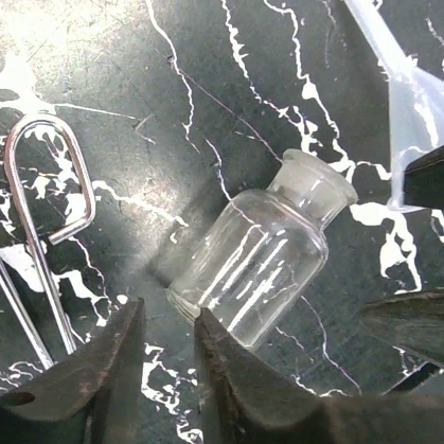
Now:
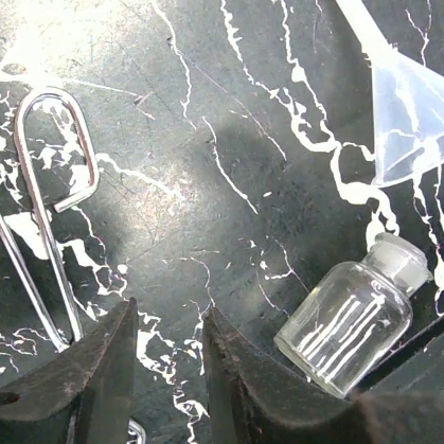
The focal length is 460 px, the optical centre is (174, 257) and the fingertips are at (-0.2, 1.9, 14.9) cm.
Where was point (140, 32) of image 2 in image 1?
[138, 51]
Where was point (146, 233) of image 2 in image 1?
[147, 262]
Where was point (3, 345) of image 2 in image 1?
out of view
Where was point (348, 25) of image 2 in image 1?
[363, 37]
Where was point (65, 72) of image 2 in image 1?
[58, 97]
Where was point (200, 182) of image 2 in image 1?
[204, 208]
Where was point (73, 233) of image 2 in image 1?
[70, 264]
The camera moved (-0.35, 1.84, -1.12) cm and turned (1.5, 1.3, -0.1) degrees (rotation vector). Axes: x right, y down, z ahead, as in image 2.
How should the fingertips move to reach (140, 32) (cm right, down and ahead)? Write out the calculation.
Match in image 1: (138, 51)
Lens distortion: small
Without the rotation = (138, 51) rotated by (-1.5, -1.3, 0.1) degrees = (128, 65)
Parallax in y = 65 − 32 = 33 px
Pixels from centre = 65 − 257 = -192 px
Depth = (focal length × move down − pixels from centre × move ahead) ÷ parallax = (460 × 1.84 − (-192) × (-1.12)) ÷ 33 = (846.4 − 215.04) ÷ 33 = 631.36 ÷ 33 = 19.1 cm
Right of the camera = (x − centre x) × depth ÷ focal length = (140 − 174) × 19.1 ÷ 460 = -1.4 cm
Down from the camera = (y − centre y) × depth ÷ focal length = (32 − 257) × 19.1 ÷ 460 = -9.3 cm
From the fingertips = (right, down, depth) − fingertips = (-1.4, -9.3, 19.1) − (-0.2, 1.9, 14.9) = (-1.2, -11.2, 4.2) cm
Between the fingers? no
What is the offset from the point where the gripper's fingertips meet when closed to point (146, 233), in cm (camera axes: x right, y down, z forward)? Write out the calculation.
Match in image 1: (147, 262)
Lens distortion: small
Without the rotation = (147, 262) rotated by (-1.5, -1.3, 0.1) degrees = (136, 274)
Parallax in y = 274 − 233 = 41 px
Pixels from centre = 274 − 257 = 17 px
Depth = (focal length × move down − pixels from centre × move ahead) ÷ parallax = (460 × 1.84 − 17 × (-1.12)) ÷ 41 = (846.4 − (-19.04)) ÷ 41 = 865.44 ÷ 41 = 21.1 cm
Right of the camera = (x − centre x) × depth ÷ focal length = (146 − 174) × 21.1 ÷ 460 = -1.3 cm
Down from the camera = (y − centre y) × depth ÷ focal length = (233 − 257) × 21.1 ÷ 460 = -1.1 cm
From the fingertips = (right, down, depth) − fingertips = (-1.3, -1.1, 21.1) − (-0.2, 1.9, 14.9) = (-1.1, -3.0, 6.2) cm
Between the fingers? no
